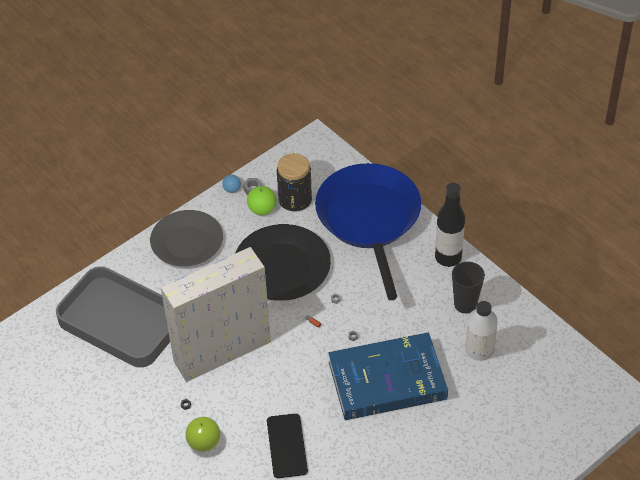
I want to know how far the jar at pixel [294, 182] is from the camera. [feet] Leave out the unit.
10.7
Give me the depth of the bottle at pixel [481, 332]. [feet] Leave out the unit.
9.8
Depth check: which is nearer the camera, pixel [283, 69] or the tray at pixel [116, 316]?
tray at pixel [116, 316]
